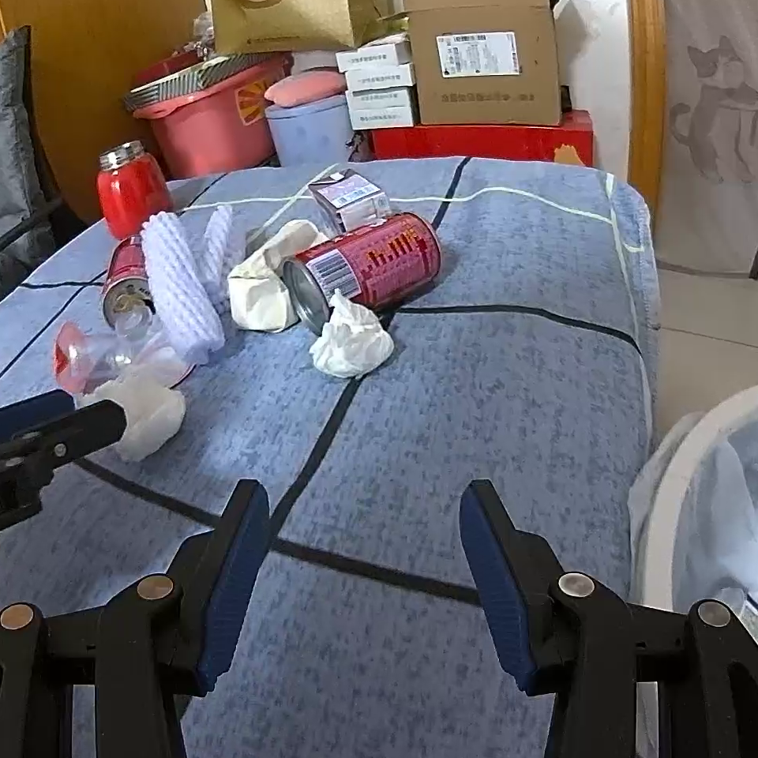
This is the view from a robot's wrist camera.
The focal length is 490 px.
- Looking at the picture, what's the actual width of the tissue at (353,342)?
- 34 millimeters
